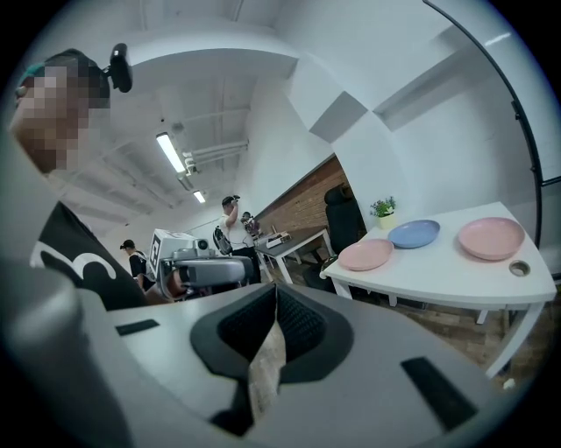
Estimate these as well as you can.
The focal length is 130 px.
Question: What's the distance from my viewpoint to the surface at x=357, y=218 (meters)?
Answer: around 1.008 m

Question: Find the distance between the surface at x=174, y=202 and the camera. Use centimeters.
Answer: around 438.4 cm

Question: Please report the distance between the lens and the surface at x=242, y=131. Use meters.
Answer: around 2.542 m

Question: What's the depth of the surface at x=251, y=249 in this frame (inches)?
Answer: around 74.4 in

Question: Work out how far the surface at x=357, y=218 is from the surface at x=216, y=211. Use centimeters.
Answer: around 501.7 cm

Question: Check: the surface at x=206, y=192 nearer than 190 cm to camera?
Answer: no

